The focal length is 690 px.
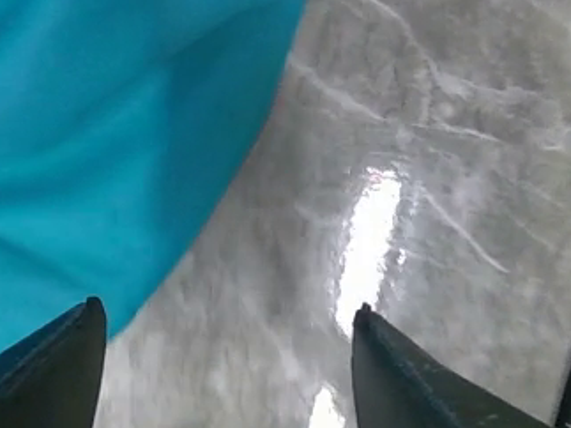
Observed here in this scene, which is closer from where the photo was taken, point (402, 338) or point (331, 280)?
point (402, 338)

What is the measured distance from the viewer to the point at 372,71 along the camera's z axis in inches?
8.43

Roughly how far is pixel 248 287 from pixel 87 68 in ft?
0.28

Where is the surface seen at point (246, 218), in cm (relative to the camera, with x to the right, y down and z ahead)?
(-1.2, 0.2, 22.0)

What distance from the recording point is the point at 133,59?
0.611 ft

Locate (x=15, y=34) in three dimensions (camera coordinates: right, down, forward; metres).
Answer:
(-0.070, -0.047, 0.178)

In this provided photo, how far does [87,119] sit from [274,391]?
0.11 m

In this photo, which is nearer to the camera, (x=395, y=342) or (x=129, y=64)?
(x=395, y=342)

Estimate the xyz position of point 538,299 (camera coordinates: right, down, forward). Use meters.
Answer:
(0.084, 0.029, 0.232)

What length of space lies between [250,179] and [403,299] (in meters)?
0.06

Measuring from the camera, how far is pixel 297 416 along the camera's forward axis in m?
0.23

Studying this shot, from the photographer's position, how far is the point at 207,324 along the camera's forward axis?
226mm

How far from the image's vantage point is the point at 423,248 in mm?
226

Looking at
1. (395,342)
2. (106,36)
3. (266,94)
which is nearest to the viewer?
(395,342)

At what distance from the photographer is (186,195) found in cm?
21.0

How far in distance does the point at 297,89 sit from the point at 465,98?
0.171 ft

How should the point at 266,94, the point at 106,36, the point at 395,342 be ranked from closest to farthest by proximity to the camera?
the point at 395,342 < the point at 106,36 < the point at 266,94

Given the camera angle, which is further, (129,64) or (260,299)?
(260,299)

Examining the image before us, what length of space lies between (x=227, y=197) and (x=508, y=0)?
10.4cm

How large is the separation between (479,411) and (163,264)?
0.14 metres

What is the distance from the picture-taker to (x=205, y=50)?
7.58 inches

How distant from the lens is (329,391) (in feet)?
0.76

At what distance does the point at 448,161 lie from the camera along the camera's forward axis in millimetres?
221
